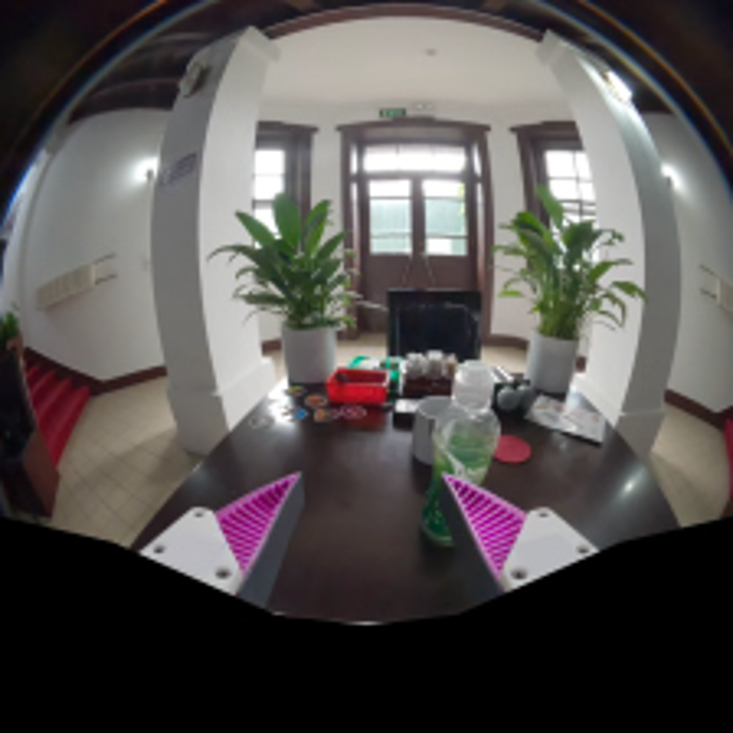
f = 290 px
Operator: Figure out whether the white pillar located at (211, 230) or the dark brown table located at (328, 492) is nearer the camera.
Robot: the dark brown table
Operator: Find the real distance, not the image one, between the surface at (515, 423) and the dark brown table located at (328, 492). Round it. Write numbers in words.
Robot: forty-two centimetres
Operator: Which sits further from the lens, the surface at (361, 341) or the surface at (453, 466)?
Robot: the surface at (361, 341)
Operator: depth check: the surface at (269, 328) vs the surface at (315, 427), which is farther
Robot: the surface at (269, 328)
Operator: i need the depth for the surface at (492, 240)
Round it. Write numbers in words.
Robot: two hundred ninety-six centimetres
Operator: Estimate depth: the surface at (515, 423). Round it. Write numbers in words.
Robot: fifty-six centimetres
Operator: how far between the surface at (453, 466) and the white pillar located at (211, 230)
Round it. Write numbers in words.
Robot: one hundred forty-two centimetres
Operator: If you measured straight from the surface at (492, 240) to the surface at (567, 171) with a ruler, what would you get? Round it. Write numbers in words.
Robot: one hundred forty-eight centimetres
